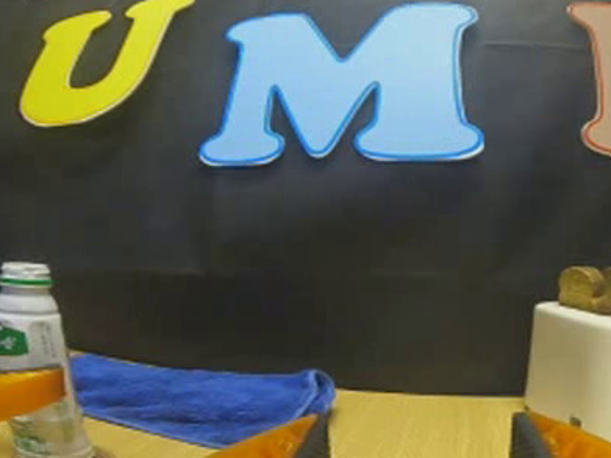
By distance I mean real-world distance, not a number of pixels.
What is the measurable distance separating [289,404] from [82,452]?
9.55 inches

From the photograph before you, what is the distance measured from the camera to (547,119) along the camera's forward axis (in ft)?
1.736

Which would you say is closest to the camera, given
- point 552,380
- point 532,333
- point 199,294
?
point 552,380

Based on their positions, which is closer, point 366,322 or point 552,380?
point 552,380

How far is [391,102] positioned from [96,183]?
1.601 feet

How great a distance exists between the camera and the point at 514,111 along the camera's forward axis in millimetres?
542

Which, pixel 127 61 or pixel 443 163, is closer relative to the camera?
pixel 443 163

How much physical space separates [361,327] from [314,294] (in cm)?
7.6

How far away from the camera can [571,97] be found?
521 millimetres

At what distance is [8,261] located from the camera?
2.230 ft

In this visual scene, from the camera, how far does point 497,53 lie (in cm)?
55.3

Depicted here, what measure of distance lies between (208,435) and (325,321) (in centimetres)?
23.6

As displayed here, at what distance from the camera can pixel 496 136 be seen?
548 mm

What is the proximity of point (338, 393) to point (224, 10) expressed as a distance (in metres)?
0.680

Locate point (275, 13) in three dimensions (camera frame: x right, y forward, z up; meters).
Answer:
(-0.060, 0.654, 0.377)

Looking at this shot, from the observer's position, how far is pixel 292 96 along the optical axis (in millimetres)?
626

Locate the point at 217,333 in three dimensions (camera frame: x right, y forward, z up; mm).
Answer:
(-126, 639, -162)

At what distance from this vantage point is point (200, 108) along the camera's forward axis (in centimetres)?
67.5

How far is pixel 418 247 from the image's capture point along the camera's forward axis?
56.7 cm

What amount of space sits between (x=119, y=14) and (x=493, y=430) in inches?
36.72

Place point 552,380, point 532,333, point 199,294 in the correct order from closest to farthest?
1. point 552,380
2. point 532,333
3. point 199,294

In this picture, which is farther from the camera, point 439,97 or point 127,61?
point 127,61

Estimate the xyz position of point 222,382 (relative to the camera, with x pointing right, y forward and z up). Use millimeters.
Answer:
(-102, 522, -199)
